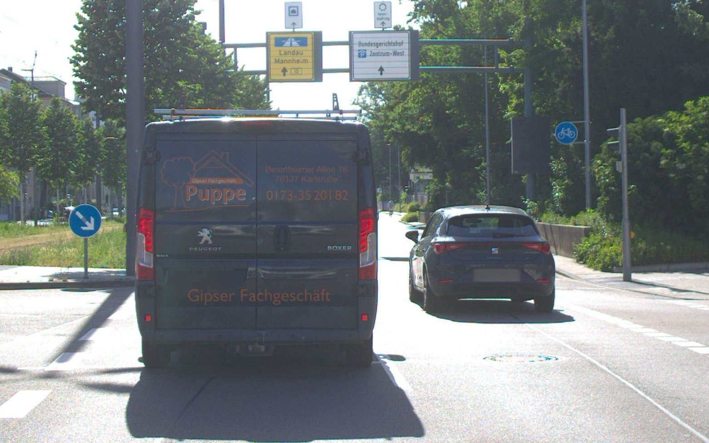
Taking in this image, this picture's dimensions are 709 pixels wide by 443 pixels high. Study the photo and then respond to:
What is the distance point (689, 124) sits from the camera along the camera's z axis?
3691 centimetres

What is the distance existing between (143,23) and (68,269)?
516 cm

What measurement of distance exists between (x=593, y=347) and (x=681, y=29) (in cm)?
2804

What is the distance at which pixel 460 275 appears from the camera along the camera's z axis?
2000 cm

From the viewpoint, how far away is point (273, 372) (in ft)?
43.3

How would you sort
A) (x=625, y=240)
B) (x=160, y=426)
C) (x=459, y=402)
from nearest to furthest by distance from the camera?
(x=160, y=426), (x=459, y=402), (x=625, y=240)

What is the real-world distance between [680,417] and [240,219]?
152 inches

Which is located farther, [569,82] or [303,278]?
[569,82]

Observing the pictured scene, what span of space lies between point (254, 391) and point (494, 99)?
59.0 meters

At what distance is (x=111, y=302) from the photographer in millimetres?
22190

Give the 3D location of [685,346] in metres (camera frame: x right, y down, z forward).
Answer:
(3.30, 1.23, 15.55)

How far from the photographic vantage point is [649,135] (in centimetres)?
3718

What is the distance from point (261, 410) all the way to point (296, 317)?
1651 mm

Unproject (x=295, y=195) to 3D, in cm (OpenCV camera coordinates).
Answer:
(-48, -21, 1249)

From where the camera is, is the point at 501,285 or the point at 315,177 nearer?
the point at 315,177

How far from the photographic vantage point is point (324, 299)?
12.5m

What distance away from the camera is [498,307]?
21.9 metres

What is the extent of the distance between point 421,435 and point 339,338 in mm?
2598

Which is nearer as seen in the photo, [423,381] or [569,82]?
[423,381]

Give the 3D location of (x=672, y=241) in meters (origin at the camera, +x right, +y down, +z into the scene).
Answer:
(7.01, 0.43, 34.46)

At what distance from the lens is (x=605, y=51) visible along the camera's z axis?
145 ft

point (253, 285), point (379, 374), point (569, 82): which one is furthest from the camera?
point (569, 82)

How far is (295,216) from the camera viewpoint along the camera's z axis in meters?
12.5
